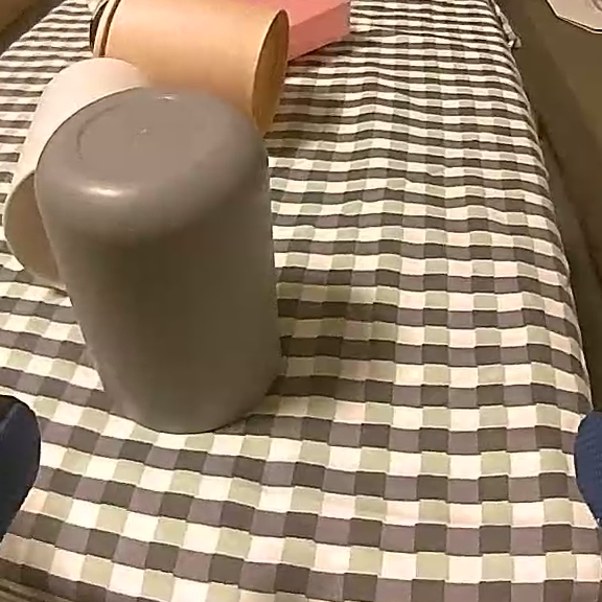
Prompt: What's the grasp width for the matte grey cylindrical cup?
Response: About 6.4 cm, judging by the image.

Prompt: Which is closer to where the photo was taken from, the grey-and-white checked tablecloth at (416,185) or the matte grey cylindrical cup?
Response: The closer one is the matte grey cylindrical cup.

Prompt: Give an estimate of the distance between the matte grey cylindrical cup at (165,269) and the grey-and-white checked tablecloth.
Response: Somewhere around 18.2 cm.

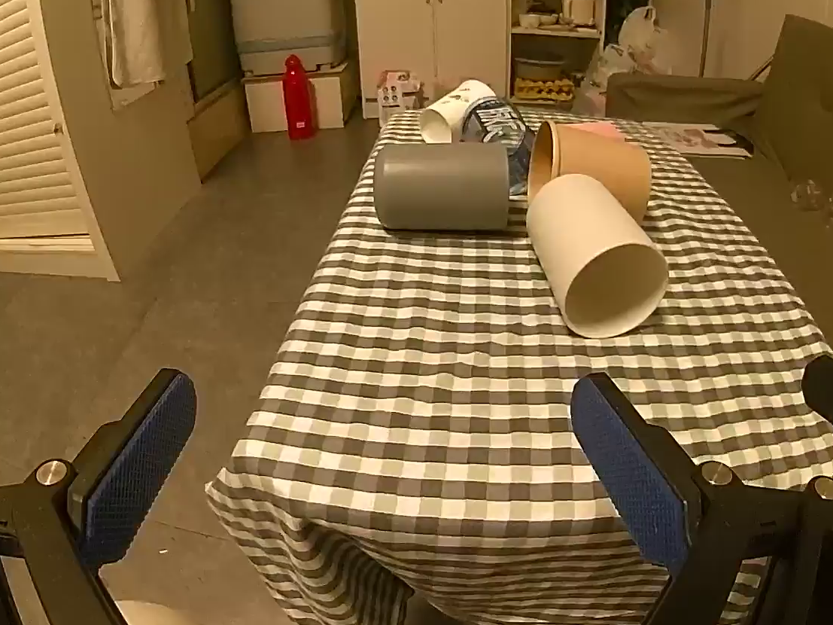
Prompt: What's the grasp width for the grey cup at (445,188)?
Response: About 6.8 cm, judging by the image.

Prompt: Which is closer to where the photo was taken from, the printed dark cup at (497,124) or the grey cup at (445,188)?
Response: The closer one is the grey cup.

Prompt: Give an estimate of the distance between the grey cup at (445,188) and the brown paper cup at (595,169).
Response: Somewhere around 11.8 cm.

